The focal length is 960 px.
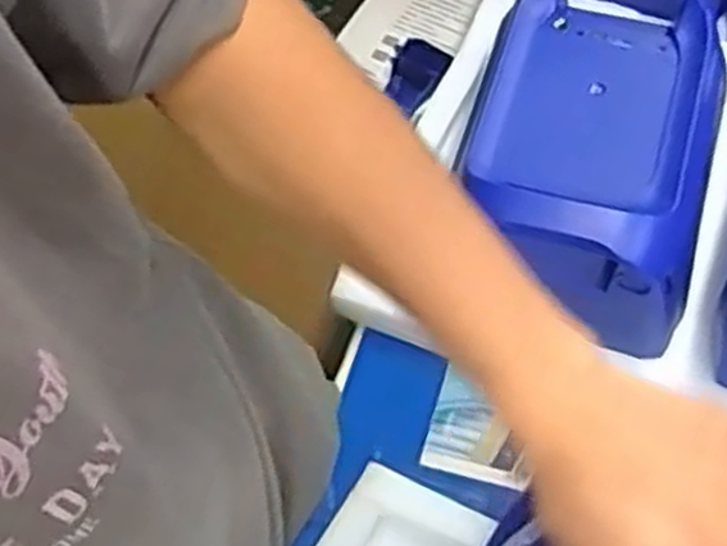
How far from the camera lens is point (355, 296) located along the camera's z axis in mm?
631

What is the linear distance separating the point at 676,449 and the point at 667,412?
0.016m

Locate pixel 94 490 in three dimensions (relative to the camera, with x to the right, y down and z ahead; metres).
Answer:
(-0.100, 0.082, 0.383)

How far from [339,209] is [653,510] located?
0.569ft

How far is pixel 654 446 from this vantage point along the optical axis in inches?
15.32

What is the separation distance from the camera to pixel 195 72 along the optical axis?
1.212 feet

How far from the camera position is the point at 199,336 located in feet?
1.571

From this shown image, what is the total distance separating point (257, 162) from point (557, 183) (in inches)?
9.20

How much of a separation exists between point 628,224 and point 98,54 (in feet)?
1.036

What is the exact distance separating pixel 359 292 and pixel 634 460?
0.276 meters

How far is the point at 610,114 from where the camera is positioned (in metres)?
0.597

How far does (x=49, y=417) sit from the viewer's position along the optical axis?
1.138 ft

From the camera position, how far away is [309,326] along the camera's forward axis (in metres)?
0.655

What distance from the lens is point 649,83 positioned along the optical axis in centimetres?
60.5

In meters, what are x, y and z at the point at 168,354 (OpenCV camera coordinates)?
(-0.088, 0.037, 0.457)

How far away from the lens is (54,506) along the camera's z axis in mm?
374

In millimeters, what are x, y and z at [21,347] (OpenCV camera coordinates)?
(-111, 24, 331)
